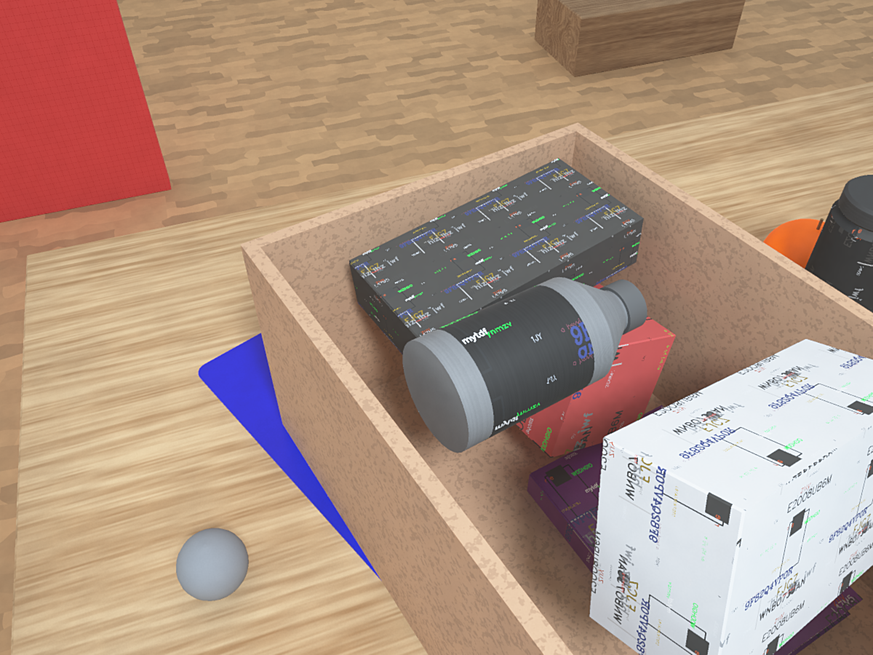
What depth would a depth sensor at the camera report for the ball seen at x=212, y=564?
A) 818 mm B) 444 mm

B

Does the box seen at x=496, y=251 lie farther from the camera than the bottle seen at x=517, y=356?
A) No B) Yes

B

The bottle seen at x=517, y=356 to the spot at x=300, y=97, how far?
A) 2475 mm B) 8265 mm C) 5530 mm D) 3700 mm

A

